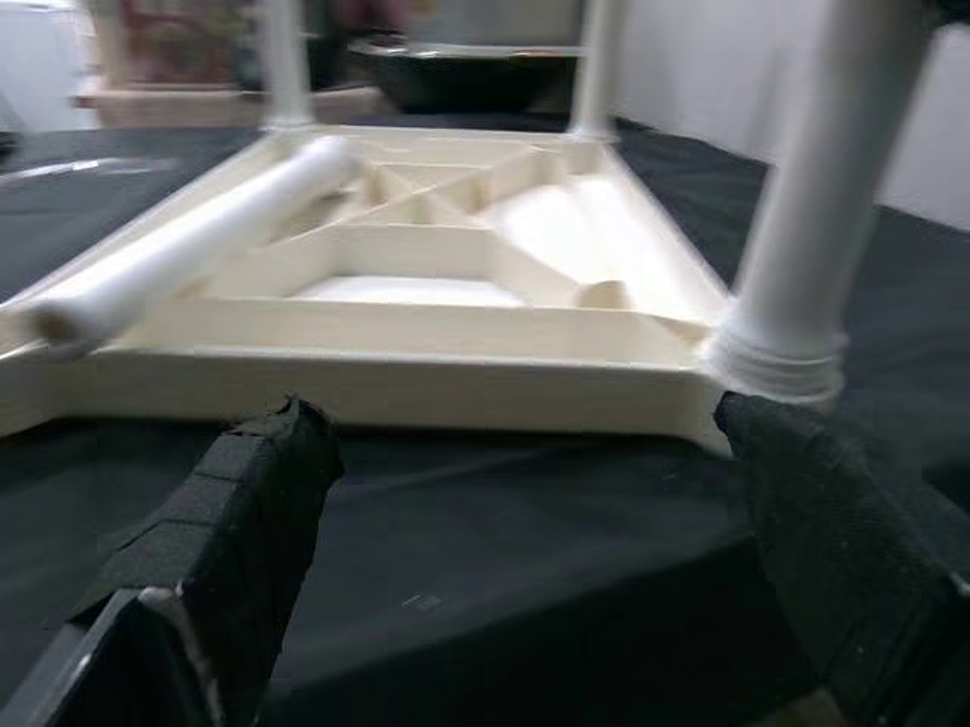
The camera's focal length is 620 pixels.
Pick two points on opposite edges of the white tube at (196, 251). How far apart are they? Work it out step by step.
Actual span ≈ 2.5 cm
Endpoints: (178, 219), (208, 273)
Span in pixels = √((208 - 178)² + (273 - 219)²) = 62 px
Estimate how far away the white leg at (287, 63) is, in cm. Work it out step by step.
Actual span ≈ 3.8 cm
Endpoints: (265, 65), (305, 62)
Span in pixels = √((305 - 265)² + (65 - 62)²) = 40 px
Distance from the camera = focal length × actual span / span in pixels = 620 × 3.8 / 40 = 58.9 cm
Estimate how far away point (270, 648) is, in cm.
7.7
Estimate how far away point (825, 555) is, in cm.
7.7
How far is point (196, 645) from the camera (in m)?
0.061
